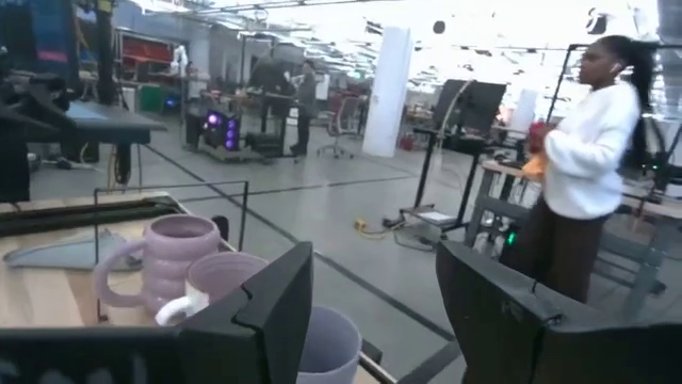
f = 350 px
How far is the lilac mug located at 181,239 from the end effector fingertips? Give it in cm. Number only.
Answer:
33.8
